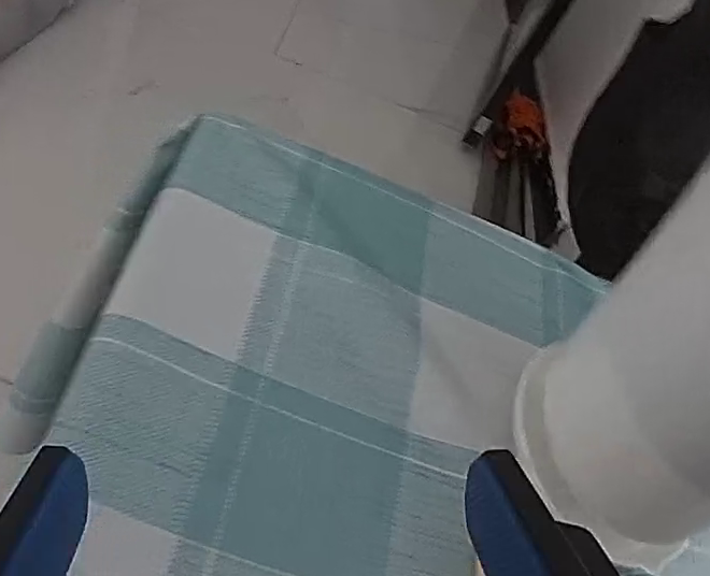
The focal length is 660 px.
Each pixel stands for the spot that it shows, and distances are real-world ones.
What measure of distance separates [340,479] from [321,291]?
84 mm

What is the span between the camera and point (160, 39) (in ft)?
3.406

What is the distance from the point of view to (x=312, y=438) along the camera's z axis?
0.236 meters

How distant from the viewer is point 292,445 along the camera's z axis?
230 mm

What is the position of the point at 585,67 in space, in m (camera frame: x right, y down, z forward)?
(0.446, -0.415, 1.159)

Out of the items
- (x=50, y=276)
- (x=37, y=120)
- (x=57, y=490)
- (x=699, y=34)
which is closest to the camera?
(x=57, y=490)

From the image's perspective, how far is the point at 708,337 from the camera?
18.1 centimetres

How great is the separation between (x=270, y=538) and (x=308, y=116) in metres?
0.930

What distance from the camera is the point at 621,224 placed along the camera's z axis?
590mm

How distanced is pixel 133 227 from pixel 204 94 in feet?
2.345

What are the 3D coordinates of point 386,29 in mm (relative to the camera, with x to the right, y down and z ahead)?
(79, -561, 1370)

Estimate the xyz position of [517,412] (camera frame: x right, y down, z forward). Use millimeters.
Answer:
(69, 51, 269)

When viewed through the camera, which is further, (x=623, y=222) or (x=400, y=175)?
(x=400, y=175)

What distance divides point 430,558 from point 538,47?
0.978m

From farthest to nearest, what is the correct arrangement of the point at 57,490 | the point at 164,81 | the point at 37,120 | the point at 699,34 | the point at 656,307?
the point at 164,81 > the point at 37,120 > the point at 699,34 > the point at 656,307 > the point at 57,490

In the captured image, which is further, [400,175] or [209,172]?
[400,175]

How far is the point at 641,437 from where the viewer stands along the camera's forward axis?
209 mm

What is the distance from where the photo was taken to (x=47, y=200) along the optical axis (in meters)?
0.752

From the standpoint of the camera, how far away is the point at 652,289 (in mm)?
209

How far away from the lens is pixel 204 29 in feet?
3.639

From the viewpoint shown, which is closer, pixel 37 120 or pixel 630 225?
pixel 630 225

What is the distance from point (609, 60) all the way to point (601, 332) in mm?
1006

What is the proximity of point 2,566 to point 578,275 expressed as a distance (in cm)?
34.7
